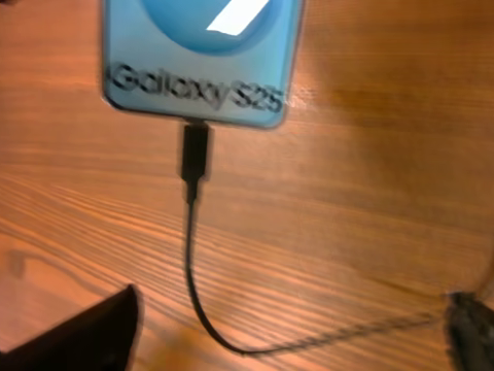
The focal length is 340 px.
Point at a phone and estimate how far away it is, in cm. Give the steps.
Location: (198, 53)
Endpoints: (102, 63), (291, 63)
Size in pixels = 291 − 102 = 189 px
Real size ≈ 7.0 cm
Depth = focal length × real size ÷ size in pixels = 340 × 7.0 ÷ 189 = 12.6 cm
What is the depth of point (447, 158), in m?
0.231
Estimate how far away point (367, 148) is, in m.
0.253
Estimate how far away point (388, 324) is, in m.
0.259
